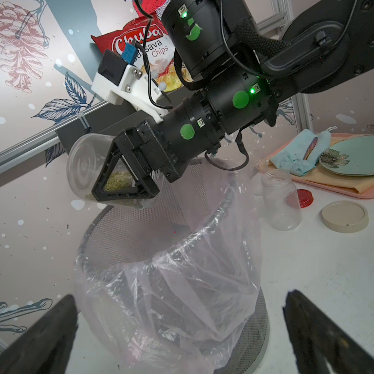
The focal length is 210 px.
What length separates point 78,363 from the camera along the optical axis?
0.456m

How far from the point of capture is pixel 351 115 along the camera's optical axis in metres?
0.749

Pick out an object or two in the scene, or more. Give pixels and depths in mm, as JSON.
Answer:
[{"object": "beige lid", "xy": [345, 216], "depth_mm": 473}, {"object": "red lid", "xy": [305, 198], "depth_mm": 576}]

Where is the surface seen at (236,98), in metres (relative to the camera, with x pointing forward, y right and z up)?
(0.200, 0.046, 0.079)

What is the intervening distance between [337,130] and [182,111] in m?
0.831

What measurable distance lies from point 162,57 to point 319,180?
0.515m

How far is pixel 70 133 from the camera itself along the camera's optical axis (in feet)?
1.567

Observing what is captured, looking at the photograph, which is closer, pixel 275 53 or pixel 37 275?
pixel 275 53

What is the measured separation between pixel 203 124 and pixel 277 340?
0.348 m

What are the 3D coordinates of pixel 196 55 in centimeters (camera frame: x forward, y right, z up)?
(19.7, 0.8, 11.6)

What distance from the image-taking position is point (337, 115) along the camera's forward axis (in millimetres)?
785

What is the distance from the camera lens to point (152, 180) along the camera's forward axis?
212 mm

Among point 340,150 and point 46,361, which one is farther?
point 340,150

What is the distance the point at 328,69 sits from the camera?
0.171 metres

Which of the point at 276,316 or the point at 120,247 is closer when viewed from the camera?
the point at 120,247

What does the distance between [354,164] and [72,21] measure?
807 mm

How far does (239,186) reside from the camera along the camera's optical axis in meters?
0.260

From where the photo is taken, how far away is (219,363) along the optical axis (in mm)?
224
